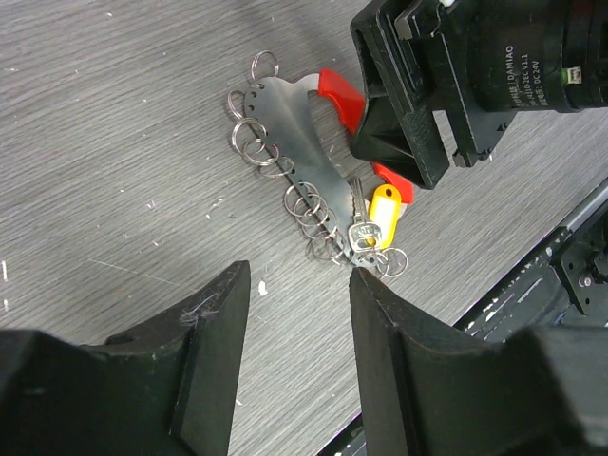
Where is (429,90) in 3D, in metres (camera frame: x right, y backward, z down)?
(0.061, -0.179, -0.067)

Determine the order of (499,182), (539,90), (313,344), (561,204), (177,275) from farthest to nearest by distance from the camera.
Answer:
(561,204)
(499,182)
(313,344)
(177,275)
(539,90)

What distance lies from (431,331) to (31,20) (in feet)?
0.830

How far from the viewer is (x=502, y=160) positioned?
1.094 ft

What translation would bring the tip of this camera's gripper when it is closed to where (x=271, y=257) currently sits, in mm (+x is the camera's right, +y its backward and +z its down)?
(-19, -95, 2)

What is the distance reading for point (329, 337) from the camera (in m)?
0.256

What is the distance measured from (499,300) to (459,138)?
19.4 cm

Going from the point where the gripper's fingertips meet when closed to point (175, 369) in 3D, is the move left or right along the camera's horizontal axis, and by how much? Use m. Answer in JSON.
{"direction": "left", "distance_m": 0.021}

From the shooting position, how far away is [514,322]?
0.325m

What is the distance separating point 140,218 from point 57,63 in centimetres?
9.6

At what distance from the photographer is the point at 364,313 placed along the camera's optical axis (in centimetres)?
11.4

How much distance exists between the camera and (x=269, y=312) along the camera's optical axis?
0.241 metres

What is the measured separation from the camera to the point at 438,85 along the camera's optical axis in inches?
6.72

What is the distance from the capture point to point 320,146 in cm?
26.2

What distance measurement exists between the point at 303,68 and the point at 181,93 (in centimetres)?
8.7

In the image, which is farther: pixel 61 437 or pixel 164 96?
pixel 164 96

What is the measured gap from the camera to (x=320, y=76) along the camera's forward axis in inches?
10.41

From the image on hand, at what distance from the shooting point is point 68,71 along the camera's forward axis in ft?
0.676

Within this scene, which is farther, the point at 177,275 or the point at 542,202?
the point at 542,202

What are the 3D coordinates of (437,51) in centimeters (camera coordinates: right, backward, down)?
(5.7, -15.8, -7.6)

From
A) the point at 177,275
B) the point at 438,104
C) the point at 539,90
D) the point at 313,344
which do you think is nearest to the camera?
the point at 539,90

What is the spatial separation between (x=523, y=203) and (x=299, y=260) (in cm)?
22.8

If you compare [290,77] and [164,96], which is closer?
[164,96]

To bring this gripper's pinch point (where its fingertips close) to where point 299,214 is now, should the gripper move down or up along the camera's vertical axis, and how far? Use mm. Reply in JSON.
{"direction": "up", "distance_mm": 27}

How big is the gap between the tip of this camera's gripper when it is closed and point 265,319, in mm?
102

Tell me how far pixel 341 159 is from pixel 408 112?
0.093 meters

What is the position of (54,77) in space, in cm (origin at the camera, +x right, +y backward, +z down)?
(-13.8, -20.3, -8.4)
